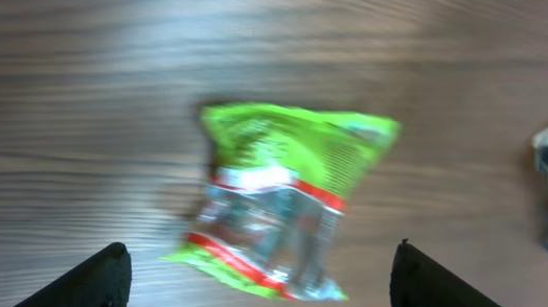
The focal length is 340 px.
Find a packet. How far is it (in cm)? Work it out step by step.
Position in the image: (295, 152)
Opposite edges: (257, 294), (303, 109)
Span in pixels = sqrt((303 - 257)**2 + (294 - 109)**2) = 191 px
Real span ~ 13.0 cm
Depth = focal length * real span / span in pixels = 340 * 13.0 / 191 = 23.1 cm
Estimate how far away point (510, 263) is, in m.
0.43
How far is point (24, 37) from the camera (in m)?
0.18
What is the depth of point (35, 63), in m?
0.19
